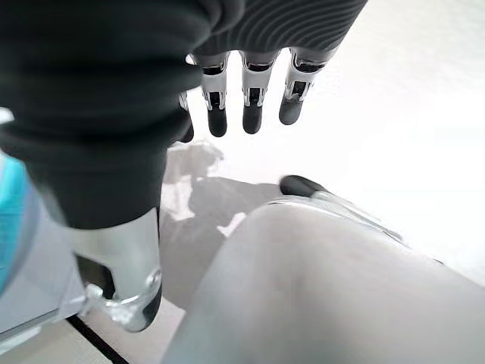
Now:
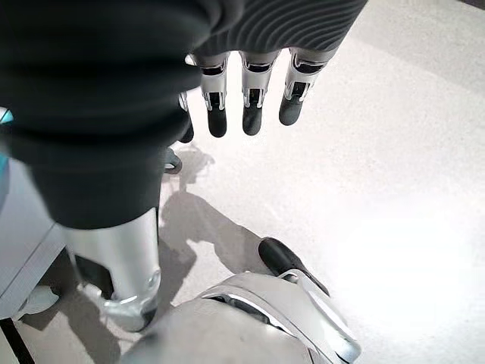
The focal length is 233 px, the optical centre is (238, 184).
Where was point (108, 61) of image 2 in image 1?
on the gripper
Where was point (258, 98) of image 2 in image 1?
on the gripper
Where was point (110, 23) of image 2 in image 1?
on the gripper
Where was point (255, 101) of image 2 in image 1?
on the gripper
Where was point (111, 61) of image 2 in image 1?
on the gripper
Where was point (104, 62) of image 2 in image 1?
on the gripper
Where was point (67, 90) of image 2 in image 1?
on the gripper
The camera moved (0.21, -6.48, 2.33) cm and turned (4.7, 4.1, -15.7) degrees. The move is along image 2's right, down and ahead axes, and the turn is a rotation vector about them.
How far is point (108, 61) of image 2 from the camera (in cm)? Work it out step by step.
Match in image 1: it moves with the camera, so can't triangulate
Depth ≈ 4.4 cm
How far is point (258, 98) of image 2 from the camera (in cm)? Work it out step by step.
Match in image 1: it moves with the camera, so can't triangulate
Depth ≈ 14.1 cm
